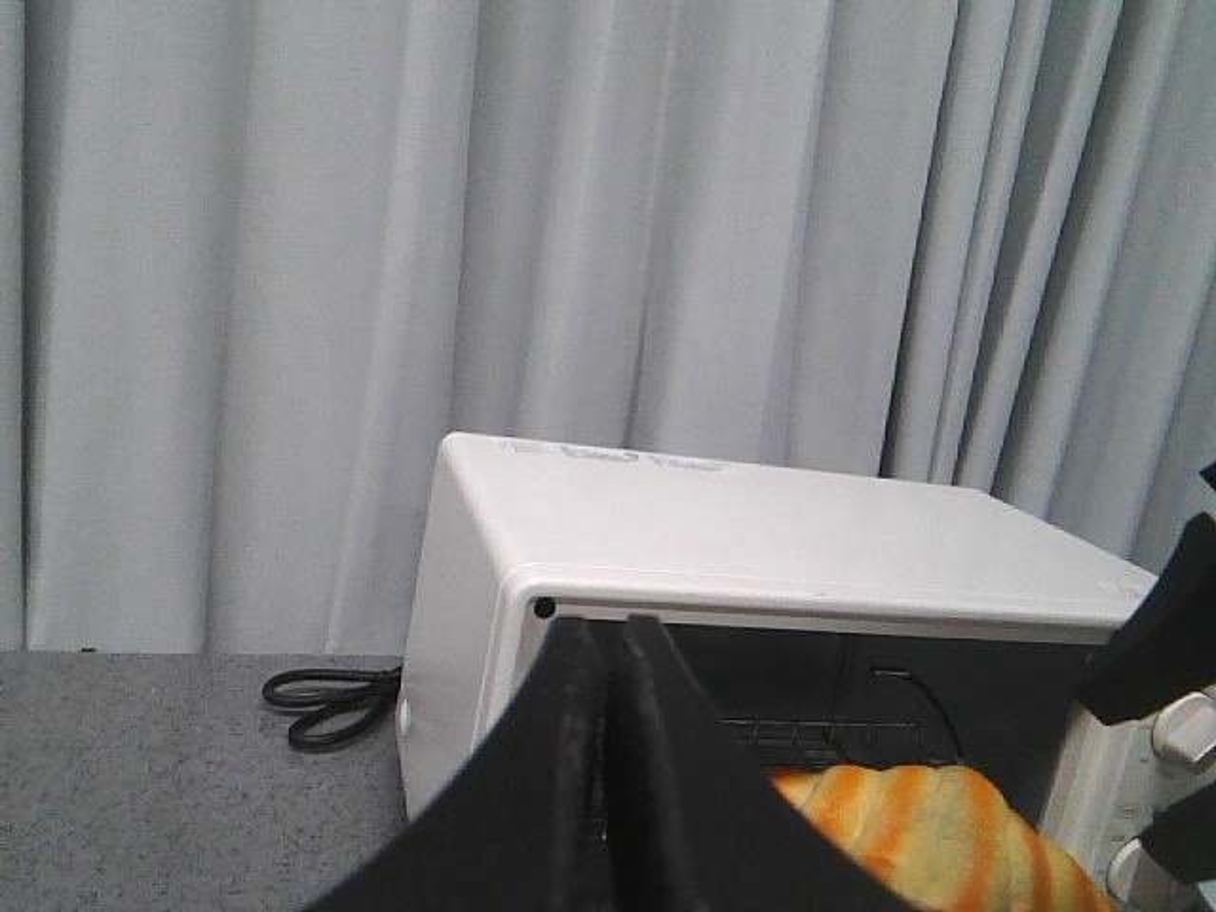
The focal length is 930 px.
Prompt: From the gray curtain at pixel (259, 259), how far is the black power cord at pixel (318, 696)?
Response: approximately 28.3 cm

